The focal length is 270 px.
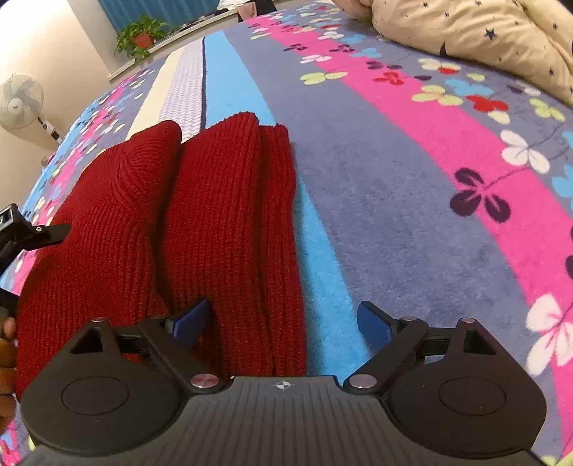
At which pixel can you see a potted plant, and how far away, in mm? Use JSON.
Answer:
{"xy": [141, 36], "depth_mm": 1350}

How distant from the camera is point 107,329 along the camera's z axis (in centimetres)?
7.5

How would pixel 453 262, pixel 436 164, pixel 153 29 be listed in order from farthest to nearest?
pixel 153 29
pixel 436 164
pixel 453 262

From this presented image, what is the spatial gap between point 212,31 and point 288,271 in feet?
6.506

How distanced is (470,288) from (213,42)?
118.8cm

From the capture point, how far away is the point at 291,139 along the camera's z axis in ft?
0.950

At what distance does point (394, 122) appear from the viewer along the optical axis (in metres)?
0.266

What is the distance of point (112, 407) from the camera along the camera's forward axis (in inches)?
1.61

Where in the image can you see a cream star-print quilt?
(484, 39)

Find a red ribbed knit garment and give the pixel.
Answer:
[186,222]

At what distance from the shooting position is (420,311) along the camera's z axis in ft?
0.504

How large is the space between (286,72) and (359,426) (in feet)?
1.729

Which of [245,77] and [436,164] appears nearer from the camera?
[436,164]

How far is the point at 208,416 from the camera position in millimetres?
45

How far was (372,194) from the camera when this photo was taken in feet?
0.708

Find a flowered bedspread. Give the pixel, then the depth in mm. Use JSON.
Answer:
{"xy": [412, 186], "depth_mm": 209}

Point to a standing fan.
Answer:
(22, 104)

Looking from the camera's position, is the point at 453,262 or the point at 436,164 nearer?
the point at 453,262

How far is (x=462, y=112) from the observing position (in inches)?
9.95

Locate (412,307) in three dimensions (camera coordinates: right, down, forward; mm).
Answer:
(83, 43, 157)

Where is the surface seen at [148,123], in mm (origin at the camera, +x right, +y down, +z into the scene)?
(-297, -254, 490)

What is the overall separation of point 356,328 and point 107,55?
2.356 meters
